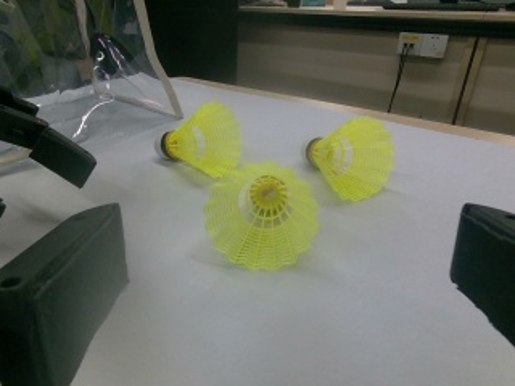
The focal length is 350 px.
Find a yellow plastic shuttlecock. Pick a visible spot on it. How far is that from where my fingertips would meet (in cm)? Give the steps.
Where the fingertips would meet: pixel (284, 213), depth ≈ 11.2 cm
Yellow plastic shuttlecock: pixel (261, 206), depth ≈ 24.5 cm
Forward = object depth - fingertip depth = 24.5 - 11.2 = 13.3 cm
Right of the fingertips ≈ -0.6 cm
Down from the fingertips ≈ 0.3 cm
Distance = sqrt(forward^2 + right^2 + down^2) = sqrt(13.3^2 + (-0.6)^2 + 0.3^2) = 13.3 cm
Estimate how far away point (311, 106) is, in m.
0.482
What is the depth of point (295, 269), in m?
0.208
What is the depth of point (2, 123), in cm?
21.0
